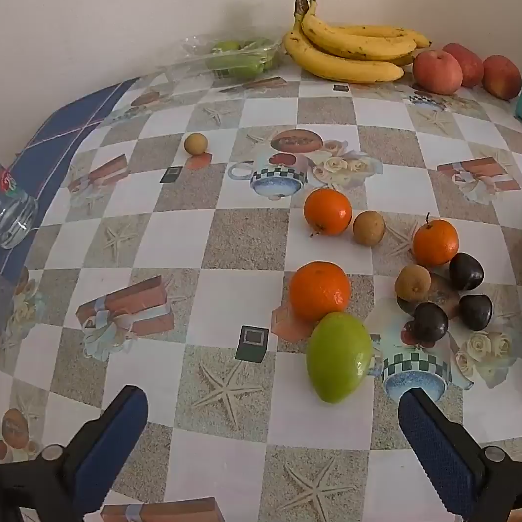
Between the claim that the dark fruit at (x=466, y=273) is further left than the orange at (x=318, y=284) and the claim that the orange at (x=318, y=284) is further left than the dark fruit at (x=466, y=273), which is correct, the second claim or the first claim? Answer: The second claim.
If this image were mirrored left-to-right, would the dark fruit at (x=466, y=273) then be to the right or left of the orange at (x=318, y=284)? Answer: Left.
